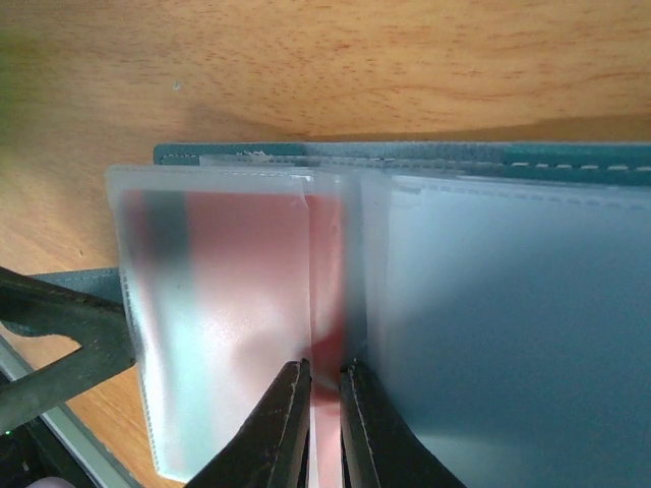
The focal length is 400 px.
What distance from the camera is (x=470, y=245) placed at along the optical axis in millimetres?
65

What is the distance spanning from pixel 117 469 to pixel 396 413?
0.868 feet

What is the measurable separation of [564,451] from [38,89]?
217 millimetres

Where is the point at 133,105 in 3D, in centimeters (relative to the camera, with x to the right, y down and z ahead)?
(-6.1, -4.4, 12.8)

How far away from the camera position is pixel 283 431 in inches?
2.48

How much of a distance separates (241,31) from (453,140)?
0.188 feet

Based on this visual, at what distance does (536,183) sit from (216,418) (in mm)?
102

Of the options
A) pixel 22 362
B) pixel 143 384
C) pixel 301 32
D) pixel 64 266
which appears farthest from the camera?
pixel 22 362

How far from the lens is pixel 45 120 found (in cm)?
17.3

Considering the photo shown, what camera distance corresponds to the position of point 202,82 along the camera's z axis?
0.105m

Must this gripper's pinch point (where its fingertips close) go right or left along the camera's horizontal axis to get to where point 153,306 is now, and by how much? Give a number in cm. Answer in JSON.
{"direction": "left", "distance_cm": 4.6}

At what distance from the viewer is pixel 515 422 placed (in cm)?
6.8

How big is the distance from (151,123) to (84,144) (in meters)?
0.051

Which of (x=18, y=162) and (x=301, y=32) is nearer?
(x=301, y=32)

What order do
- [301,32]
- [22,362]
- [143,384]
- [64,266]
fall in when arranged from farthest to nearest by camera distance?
[22,362] > [64,266] > [143,384] > [301,32]

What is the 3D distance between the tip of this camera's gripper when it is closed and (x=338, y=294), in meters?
0.024

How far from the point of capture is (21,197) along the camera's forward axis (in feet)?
0.713

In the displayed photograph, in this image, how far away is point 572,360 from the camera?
61 millimetres

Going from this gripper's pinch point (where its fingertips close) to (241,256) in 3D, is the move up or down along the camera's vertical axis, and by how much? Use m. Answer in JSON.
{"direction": "up", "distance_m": 0.030}

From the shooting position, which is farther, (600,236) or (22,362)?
(22,362)

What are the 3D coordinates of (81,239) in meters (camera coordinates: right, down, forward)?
(-0.109, -0.001, 0.180)

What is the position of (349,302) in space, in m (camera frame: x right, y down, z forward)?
(0.006, 0.013, 0.085)

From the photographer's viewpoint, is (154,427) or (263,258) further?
(154,427)

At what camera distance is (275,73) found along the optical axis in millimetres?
90

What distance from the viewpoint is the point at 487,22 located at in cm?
6.2

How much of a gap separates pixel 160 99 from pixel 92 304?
0.203 feet

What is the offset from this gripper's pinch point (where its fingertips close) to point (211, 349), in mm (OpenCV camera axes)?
(-30, -5, 10)
